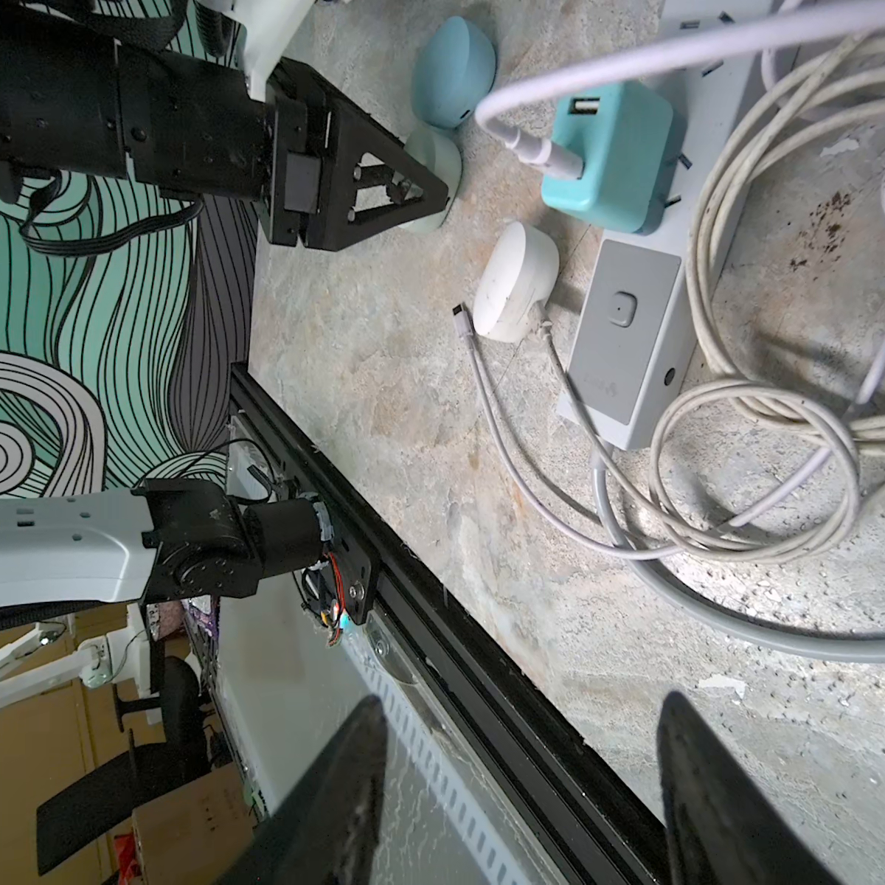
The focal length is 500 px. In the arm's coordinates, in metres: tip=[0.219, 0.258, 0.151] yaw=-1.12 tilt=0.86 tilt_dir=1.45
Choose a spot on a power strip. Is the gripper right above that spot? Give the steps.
Power strip: pixel (633, 348)
Going straight down, the gripper lands at: (767, 563)
Error right in the picture ≈ -0.045 m
Error up in the picture ≈ 0.081 m
Picture right, in the arm's axes = (cos(yaw), sin(yaw)) = (cos(-1.12), sin(-1.12)) = (0.436, -0.900)
Picture up, in the arm's axes = (-sin(yaw), cos(yaw)) = (0.900, 0.436)
Move = error right * picture right + error up * picture up = -0.045 * (0.436, -0.900) + 0.081 * (0.900, 0.436) = (0.053, 0.076) m
Target = tip + move = (0.219, 0.258) + (0.053, 0.076) = (0.272, 0.334) m
Distance to move = sqrt(0.053^2 + 0.076^2) = 0.093 m
Lined up (within 0.02 m)? 0.093 >= 0.02, so no
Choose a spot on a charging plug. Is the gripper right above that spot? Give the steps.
Charging plug: pixel (613, 124)
Going straight down, the gripper lands at: (767, 563)
Error right in the picture ≈ -0.027 m
Error up in the picture ≈ 0.142 m
Picture right, in the arm's axes = (cos(yaw), sin(yaw)) = (cos(-1.12), sin(-1.12)) = (0.436, -0.900)
Picture up, in the arm's axes = (-sin(yaw), cos(yaw)) = (0.900, 0.436)
Move = error right * picture right + error up * picture up = -0.027 * (0.436, -0.900) + 0.142 * (0.900, 0.436) = (0.116, 0.086) m
Target = tip + move = (0.219, 0.258) + (0.116, 0.086) = (0.335, 0.344) m
Distance to move = sqrt(0.116^2 + 0.086^2) = 0.144 m
Lined up (within 0.02 m)? 0.144 >= 0.02, so no
